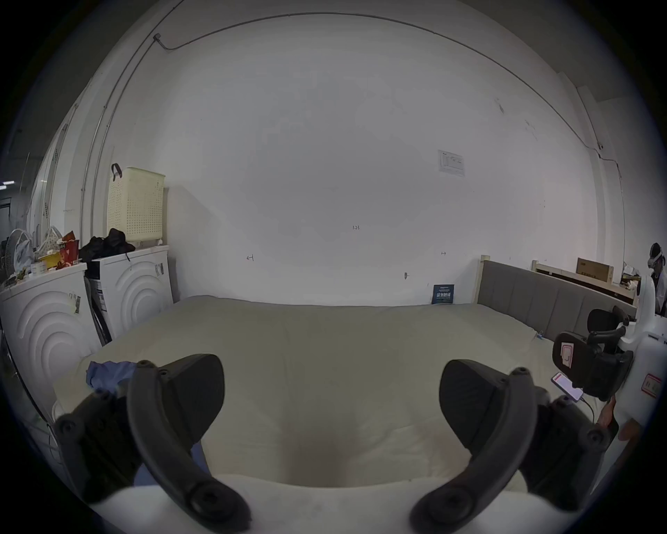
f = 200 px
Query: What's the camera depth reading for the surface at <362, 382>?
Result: 20.0 inches
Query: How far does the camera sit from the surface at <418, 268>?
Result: 46.8 inches
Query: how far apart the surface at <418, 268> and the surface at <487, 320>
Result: 21.3 inches
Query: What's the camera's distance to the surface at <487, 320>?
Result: 33.3 inches
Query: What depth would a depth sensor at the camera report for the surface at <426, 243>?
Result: 45.8 inches
